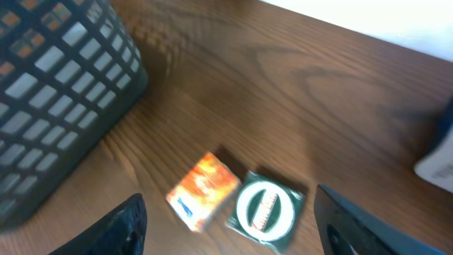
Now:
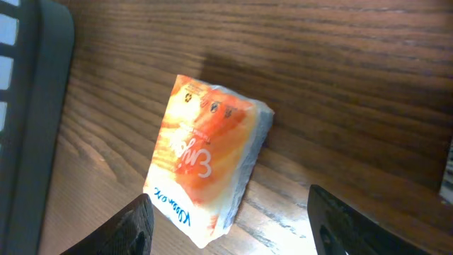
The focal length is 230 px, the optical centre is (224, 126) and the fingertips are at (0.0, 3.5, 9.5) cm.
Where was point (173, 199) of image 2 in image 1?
[186, 205]
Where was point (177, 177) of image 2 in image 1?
[194, 195]
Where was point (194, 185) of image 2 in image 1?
[201, 202]
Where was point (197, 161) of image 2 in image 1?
[207, 192]
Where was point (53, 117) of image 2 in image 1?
[103, 127]
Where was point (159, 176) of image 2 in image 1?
[183, 192]
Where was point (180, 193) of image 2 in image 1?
[193, 203]
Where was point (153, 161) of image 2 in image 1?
[181, 184]
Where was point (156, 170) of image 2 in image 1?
[182, 189]
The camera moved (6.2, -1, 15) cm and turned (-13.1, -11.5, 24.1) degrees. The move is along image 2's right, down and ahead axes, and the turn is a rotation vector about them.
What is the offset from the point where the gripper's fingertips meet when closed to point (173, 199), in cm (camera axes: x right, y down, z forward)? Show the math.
Match in image 1: (186, 205)
Lens distortion: small
Without the rotation = (186, 205) rotated by (13.1, 11.5, -24.1) degrees = (255, 150)
Parallax in x = 255 - 173 = 82 px
Pixels from centre = 255 - 224 = 31 px
Depth = (focal length * move right - pixels from centre * move ahead) / parallax = (230 * 6.2 - 31 * 15) / 82 = (1426 - 465) / 82 = 961 / 82 = 11.7 cm
Right of the camera = (x - centre x) * depth / focal length = (173 - 224) * 11.7 / 230 = -2.6 cm
Down from the camera = (y - centre y) * depth / focal length = (199 - 126) * 11.7 / 230 = 3.7 cm
Offset = (right, down, depth) - fingertips = (-2.6, 3.7, 11.7) - (0.0, 3.5, 9.5) = (-2.6, 0.2, 2.2) cm
Between the fingers? no
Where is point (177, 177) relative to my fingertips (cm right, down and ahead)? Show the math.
Match in image 1: (194, 195)
Lens distortion: small
Without the rotation = (194, 195) rotated by (13.1, 11.5, -24.1) degrees = (258, 138)
Parallax in x = 258 - 177 = 81 px
Pixels from centre = 258 - 224 = 34 px
Depth = (focal length * move right - pixels from centre * move ahead) / parallax = (230 * 6.2 - 34 * 15) / 81 = (1426 - 510) / 81 = 916 / 81 = 11.3 cm
Right of the camera = (x - centre x) * depth / focal length = (177 - 224) * 11.3 / 230 = -2.3 cm
Down from the camera = (y - centre y) * depth / focal length = (177 - 126) * 11.3 / 230 = 2.5 cm
Offset = (right, down, depth) - fingertips = (-2.3, 2.5, 11.3) - (0.0, 3.5, 9.5) = (-2.3, -1.0, 1.8) cm
Between the fingers? no
